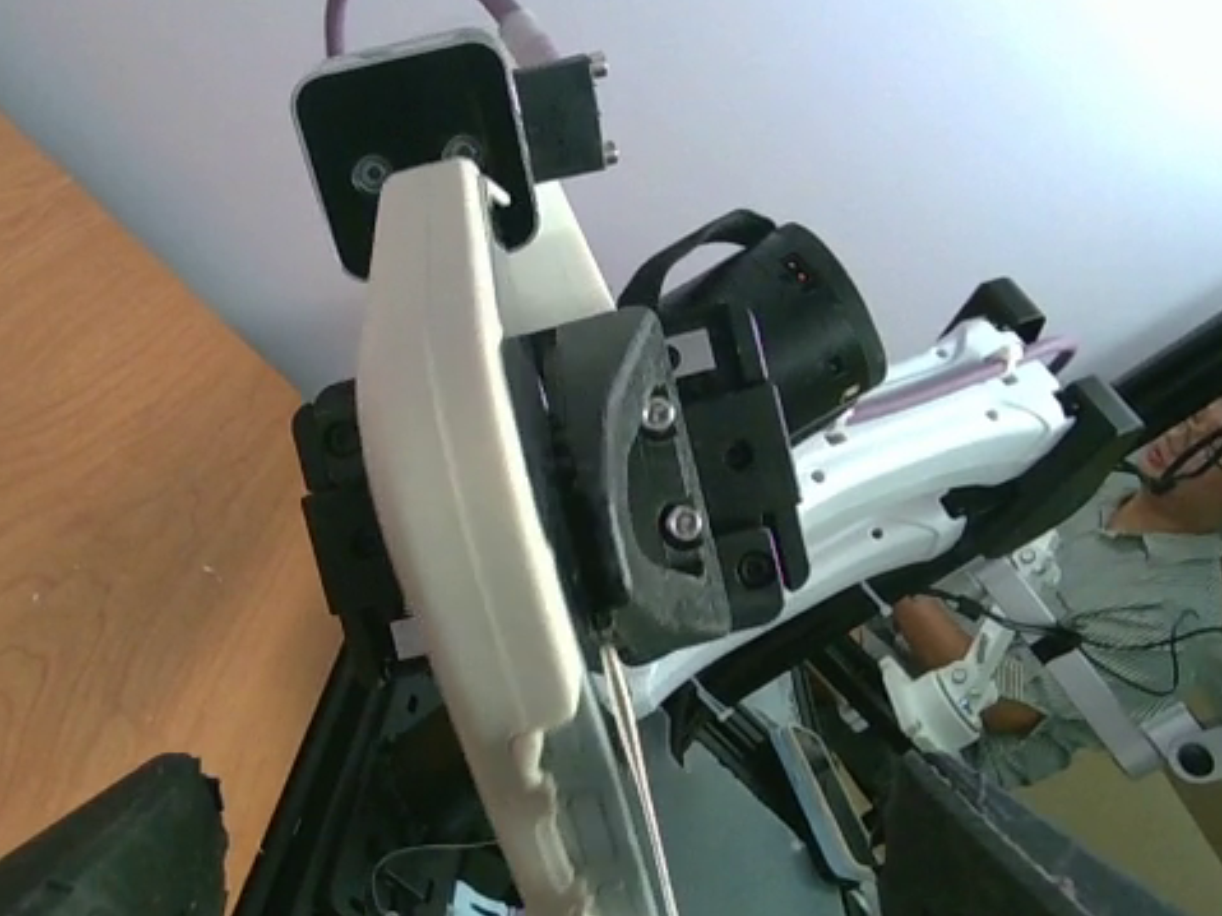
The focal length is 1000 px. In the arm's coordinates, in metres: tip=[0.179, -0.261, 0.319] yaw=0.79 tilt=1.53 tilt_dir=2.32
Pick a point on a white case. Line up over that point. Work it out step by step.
White case: at (468, 498)
Where the gripper would land: (552, 814)
Offset right in the image ~ -0.030 m
Offset up in the image ~ -0.002 m
Image right, in the arm's axes = (cos(yaw), sin(yaw)) = (cos(0.79), sin(0.79)) = (0.704, 0.710)
Image up, in the arm's axes = (-sin(yaw), cos(yaw)) = (-0.710, 0.704)
Move = offset right * image right + offset up * image up = -0.030 * (0.704, 0.710) + (-0.002) * (-0.710, 0.704) = (-0.020, -0.023) m
New position = tip + move = (0.179, -0.261) + (-0.020, -0.023) = (0.159, -0.284) m
Distance to move = sqrt((-0.020)**2 + (-0.023)**2) = 0.030 m
Already lined up (within 0.02 m)? 0.030 >= 0.02, so no
